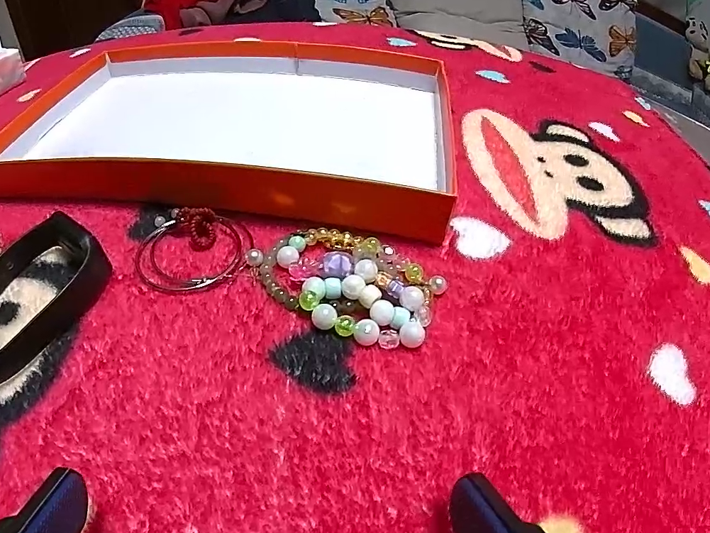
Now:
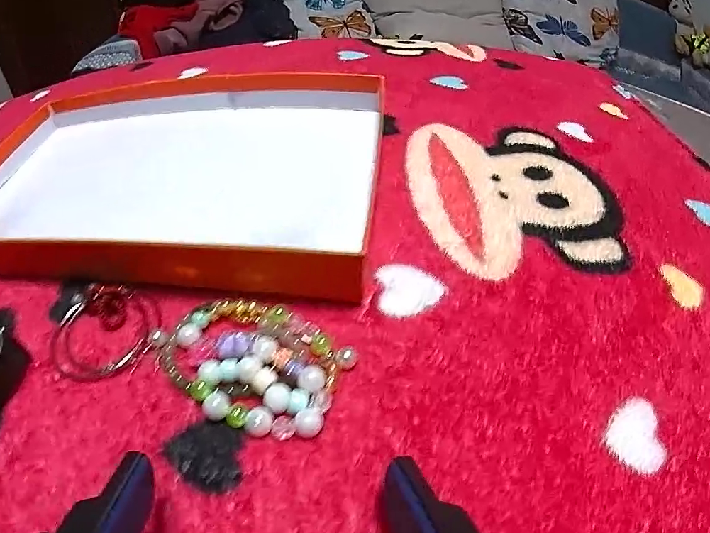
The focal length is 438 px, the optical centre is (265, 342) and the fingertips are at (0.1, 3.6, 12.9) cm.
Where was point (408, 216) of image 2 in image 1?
[471, 181]
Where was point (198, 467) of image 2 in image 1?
[309, 372]
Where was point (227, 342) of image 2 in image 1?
[332, 261]
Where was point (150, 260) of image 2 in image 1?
[245, 184]
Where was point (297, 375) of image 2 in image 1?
[399, 293]
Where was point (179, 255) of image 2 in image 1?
[274, 180]
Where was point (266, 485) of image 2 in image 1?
[377, 389]
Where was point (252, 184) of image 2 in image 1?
[326, 138]
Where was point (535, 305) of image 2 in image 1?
[583, 263]
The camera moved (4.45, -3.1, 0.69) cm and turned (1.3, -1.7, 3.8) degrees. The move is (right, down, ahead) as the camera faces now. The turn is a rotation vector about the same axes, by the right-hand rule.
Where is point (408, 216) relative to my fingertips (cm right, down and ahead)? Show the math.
Same point in image 1: (471, 181)
Lens distortion: too large to triangulate
Depth by eye ≈ 21.0 cm
Right of the camera ≈ 7.4 cm
Down from the camera ≈ -6.5 cm
Offset = (right, down, depth) − fingertips = (7.4, -6.5, 21.0) − (0.1, 3.6, 12.9) = (7.3, -10.1, 8.1) cm
Between the fingers? no
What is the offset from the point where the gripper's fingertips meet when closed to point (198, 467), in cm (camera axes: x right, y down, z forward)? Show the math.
Same point in image 1: (309, 372)
Lens distortion: small
Without the rotation = (309, 372) rotated by (-1.3, 1.7, -3.8) degrees = (324, 379)
Disparity in x = 324 − 198 = 126 px
Pixels from centre = 324 − 265 = 59 px
Depth = (focal length × move right − pixels from centre × move ahead) ÷ disparity = (438 × 4.45 − 59 × 0.69) ÷ 126 = (1949.1 − 40.71) ÷ 126 = 1908.39 ÷ 126 = 15.1 cm
Right of the camera ≈ -2.4 cm
Down from the camera ≈ 4.5 cm
Offset = (right, down, depth) − fingertips = (-2.4, 4.5, 15.1) − (0.1, 3.6, 12.9) = (-2.5, 0.9, 2.2) cm
Between the fingers? no
